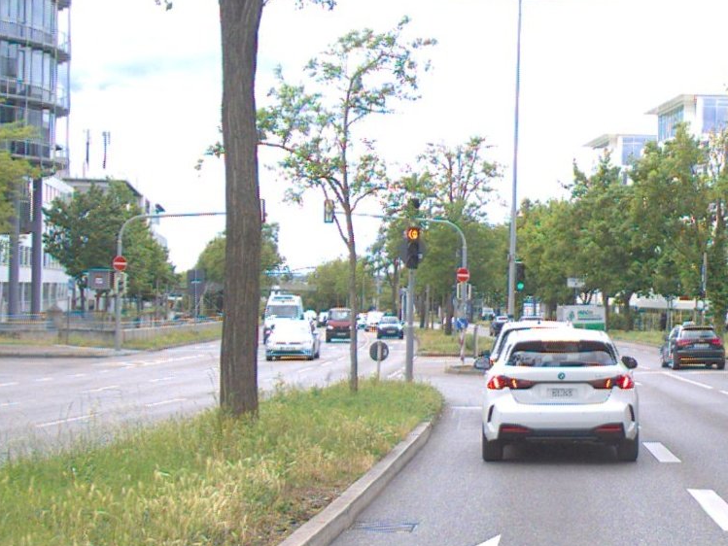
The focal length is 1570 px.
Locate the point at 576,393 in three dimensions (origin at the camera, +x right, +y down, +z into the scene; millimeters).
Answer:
(2355, 1279, 17361)

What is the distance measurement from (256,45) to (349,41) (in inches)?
411

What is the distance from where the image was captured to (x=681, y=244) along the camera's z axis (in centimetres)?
7566

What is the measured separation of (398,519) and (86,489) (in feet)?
11.3

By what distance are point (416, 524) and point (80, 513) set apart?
116 inches

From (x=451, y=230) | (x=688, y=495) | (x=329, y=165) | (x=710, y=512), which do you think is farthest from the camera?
(x=451, y=230)

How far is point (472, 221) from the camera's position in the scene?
77.1 metres

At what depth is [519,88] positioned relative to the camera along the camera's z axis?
49.9 m

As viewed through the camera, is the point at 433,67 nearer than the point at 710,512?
No

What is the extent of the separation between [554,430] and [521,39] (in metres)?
34.0

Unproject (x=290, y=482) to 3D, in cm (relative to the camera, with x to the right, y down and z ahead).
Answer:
(-56, 152, 1218)

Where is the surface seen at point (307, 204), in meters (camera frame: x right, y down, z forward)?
(-0.98, -1.17, 28.65)

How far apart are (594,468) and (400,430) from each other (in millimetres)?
3129

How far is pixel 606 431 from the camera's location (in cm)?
1724

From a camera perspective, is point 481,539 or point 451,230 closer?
point 481,539

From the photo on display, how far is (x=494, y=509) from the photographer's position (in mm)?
13056

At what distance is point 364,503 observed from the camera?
42.3 ft

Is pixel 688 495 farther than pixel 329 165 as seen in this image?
No

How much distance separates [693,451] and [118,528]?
10.8 m

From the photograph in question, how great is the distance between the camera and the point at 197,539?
9279 mm

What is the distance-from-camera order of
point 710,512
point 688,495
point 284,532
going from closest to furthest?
point 284,532 < point 710,512 < point 688,495

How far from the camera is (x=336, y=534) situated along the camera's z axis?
36.6 feet

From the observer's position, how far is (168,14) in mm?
18984
